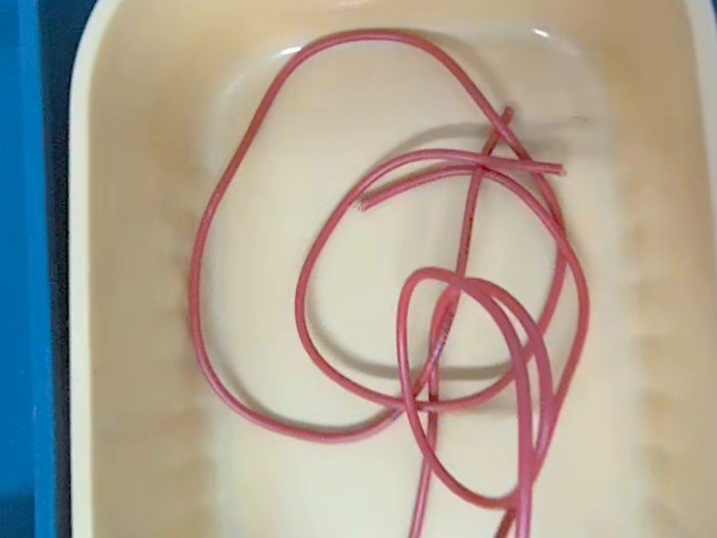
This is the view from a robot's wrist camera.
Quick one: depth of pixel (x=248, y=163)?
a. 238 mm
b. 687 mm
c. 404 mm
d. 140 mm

a

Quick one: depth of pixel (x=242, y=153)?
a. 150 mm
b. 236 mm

b

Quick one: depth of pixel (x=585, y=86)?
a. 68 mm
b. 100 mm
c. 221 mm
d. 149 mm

c

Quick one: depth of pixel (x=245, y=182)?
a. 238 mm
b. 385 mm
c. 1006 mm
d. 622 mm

a

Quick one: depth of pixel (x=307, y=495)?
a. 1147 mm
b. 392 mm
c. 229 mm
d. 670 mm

c

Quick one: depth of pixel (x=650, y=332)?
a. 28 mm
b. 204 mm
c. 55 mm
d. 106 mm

b

